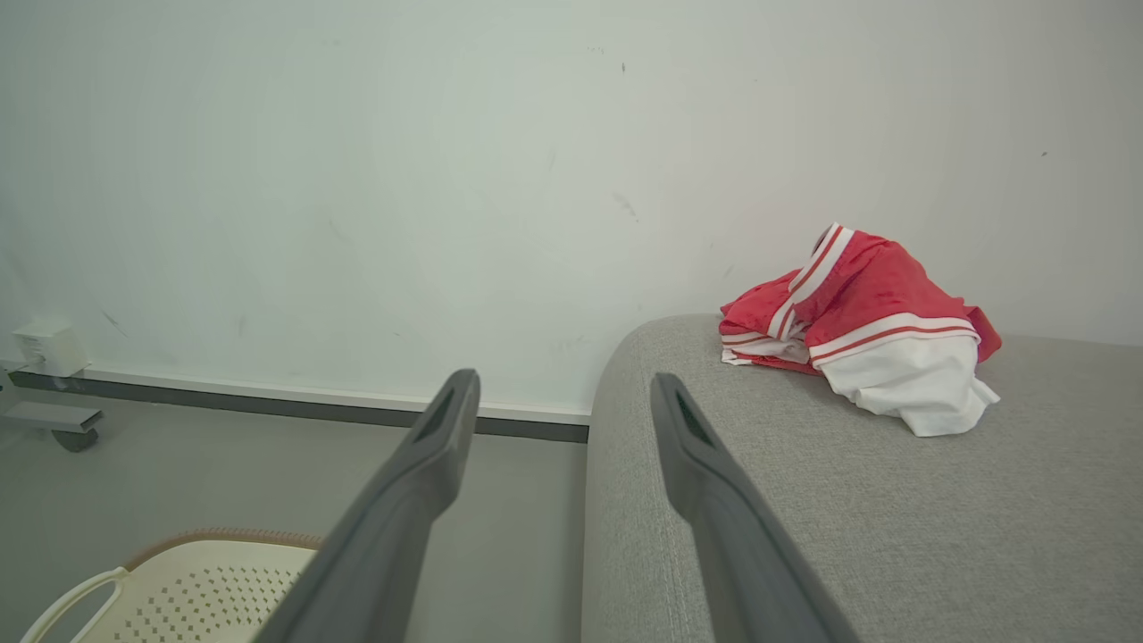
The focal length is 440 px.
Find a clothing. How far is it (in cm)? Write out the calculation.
Position in the image: (856, 313)
Opposite edges: (843, 396), (901, 245)
Apparent size = √((901 - 843)² + (396 - 245)²) = 162 px
Physical size ≈ 11.9 cm
Depth = focal length · physical size / apparent size = 440 · 11.9 / 162 = 32.3 cm
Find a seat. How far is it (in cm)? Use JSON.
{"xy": [803, 500], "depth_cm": 26.6}
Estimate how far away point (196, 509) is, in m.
0.65
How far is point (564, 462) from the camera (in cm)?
78.0
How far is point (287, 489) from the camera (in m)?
0.70
